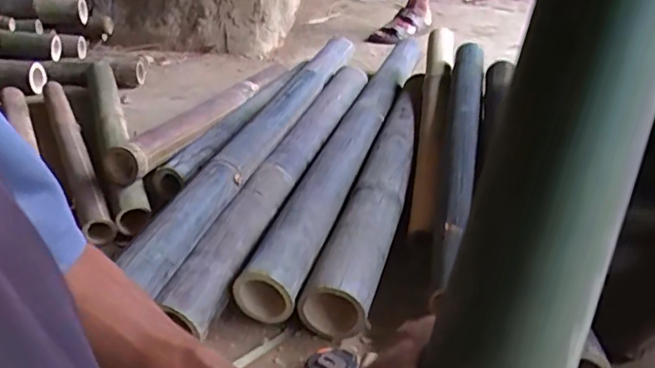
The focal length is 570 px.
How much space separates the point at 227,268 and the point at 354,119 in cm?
43.8

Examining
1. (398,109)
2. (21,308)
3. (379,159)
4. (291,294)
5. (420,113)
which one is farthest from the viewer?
(420,113)

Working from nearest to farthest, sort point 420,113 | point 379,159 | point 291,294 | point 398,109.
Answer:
point 291,294
point 379,159
point 398,109
point 420,113

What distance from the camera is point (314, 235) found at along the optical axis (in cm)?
76.6

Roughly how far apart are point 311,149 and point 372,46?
2.671 feet

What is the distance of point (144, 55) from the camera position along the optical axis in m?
1.679

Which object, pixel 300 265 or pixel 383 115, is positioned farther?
pixel 383 115

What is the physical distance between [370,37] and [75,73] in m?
0.852

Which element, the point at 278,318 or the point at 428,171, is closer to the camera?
the point at 278,318

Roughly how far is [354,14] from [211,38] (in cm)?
64.5

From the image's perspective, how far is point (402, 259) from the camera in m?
0.858

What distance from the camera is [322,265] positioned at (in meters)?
0.697

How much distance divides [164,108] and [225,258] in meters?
0.681

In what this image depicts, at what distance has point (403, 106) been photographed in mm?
1067

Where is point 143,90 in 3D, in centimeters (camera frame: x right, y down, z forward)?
(-44.0, -22.3, 137.1)

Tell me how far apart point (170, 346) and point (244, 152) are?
0.581 meters

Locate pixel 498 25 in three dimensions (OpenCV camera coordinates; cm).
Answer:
(47.0, -43.6, 157.8)

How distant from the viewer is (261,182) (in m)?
0.860

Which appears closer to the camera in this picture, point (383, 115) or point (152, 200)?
point (152, 200)

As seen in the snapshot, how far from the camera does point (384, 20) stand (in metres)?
2.038

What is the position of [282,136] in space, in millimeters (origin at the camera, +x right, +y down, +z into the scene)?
(-77, -82, 984)

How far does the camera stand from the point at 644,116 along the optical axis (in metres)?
0.221

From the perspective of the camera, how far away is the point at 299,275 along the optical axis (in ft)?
2.284
